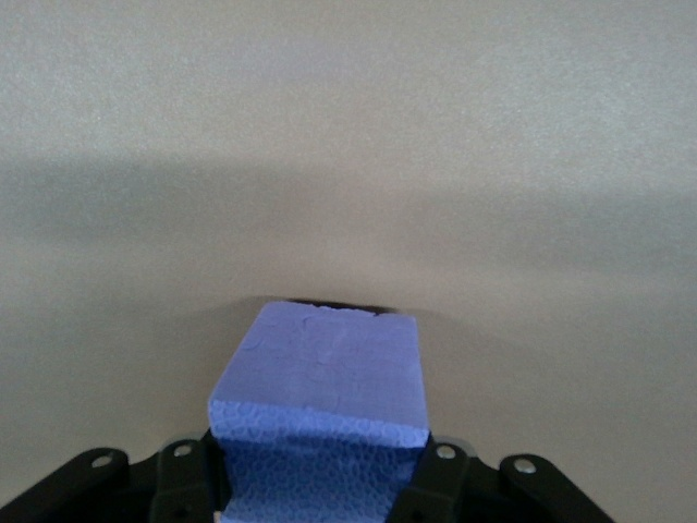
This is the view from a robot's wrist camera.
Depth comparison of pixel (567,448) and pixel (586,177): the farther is pixel (567,448).
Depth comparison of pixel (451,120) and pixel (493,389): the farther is pixel (493,389).
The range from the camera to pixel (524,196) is 163 mm.
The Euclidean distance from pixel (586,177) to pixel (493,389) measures 96 mm.
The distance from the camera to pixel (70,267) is 174 mm.
